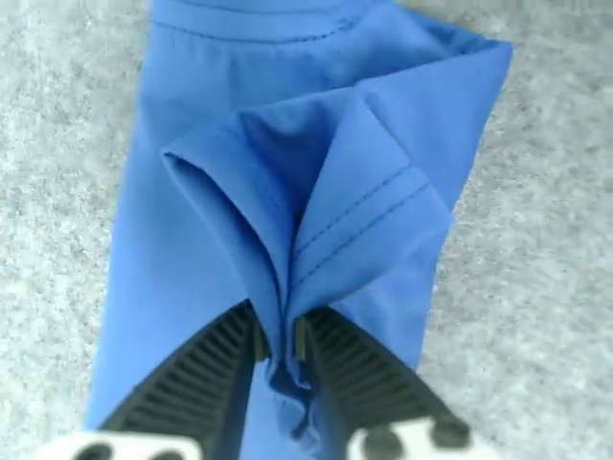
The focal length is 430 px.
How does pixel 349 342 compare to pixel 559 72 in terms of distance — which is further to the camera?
pixel 559 72

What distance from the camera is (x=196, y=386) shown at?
9.1 centimetres

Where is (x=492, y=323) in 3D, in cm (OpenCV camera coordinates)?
(7.0, 3.4, 16.2)

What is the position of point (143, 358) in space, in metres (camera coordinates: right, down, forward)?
(-0.063, 0.049, 0.168)

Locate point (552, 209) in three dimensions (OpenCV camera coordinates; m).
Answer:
(0.087, -0.008, 0.152)

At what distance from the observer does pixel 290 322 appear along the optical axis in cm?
12.2

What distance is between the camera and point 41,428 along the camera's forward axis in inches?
7.70

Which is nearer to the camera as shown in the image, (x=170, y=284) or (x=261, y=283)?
(x=261, y=283)

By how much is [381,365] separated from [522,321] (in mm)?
89

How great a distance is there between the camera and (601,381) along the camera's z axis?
16.1cm

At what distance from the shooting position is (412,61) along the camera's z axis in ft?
0.445

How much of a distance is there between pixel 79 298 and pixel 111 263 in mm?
29

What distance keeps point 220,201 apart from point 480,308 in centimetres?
10.5

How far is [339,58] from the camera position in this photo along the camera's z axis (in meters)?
0.141

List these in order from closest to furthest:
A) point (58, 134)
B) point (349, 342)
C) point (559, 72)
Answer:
point (349, 342) → point (559, 72) → point (58, 134)

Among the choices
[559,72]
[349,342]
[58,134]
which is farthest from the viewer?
[58,134]

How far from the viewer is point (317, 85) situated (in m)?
0.143

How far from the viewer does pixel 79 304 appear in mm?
182

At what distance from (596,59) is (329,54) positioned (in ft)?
0.288

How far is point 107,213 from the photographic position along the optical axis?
0.567ft

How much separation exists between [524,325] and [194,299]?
122 millimetres

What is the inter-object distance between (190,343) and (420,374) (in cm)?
10.1

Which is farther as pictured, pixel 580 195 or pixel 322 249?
pixel 580 195
